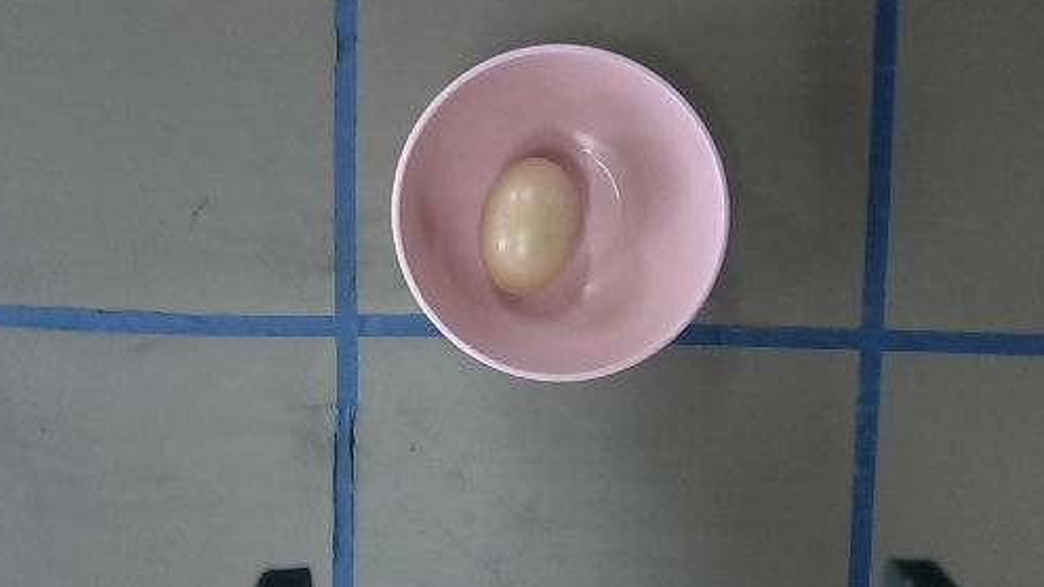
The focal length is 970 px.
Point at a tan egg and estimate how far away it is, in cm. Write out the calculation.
Position in the image: (531, 215)
Opposite edges: (530, 158), (530, 293)
Apparent size = 293 - 158 = 135 px
Physical size ~ 5.8 cm
Distance = focal length * physical size / apparent size = 970 * 5.8 / 135 = 41.7 cm
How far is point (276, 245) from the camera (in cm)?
44.9
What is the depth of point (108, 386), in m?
0.46
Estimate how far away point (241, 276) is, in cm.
45.1
